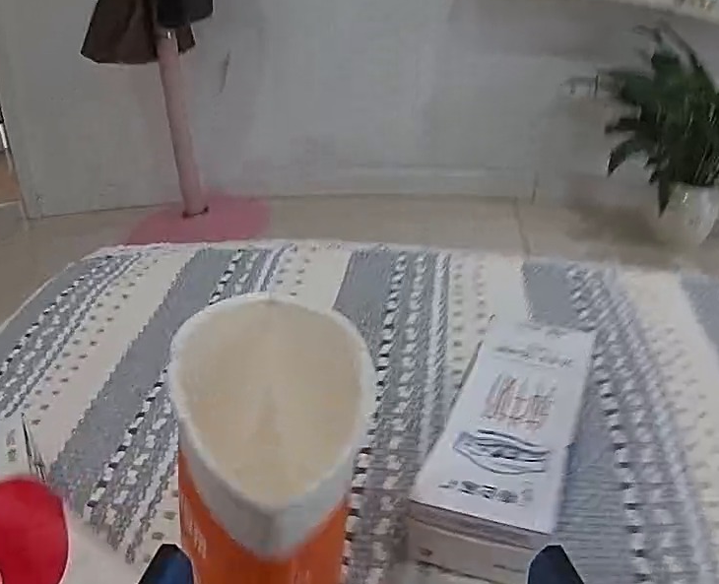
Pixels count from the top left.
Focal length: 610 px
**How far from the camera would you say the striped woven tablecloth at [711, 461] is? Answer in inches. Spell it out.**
ten inches

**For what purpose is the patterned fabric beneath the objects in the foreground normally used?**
Covering and protecting a table

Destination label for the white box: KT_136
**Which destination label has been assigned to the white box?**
KT_136

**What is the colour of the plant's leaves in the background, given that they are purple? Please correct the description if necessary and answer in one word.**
Green

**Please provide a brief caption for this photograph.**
Open container and box on striped cloth

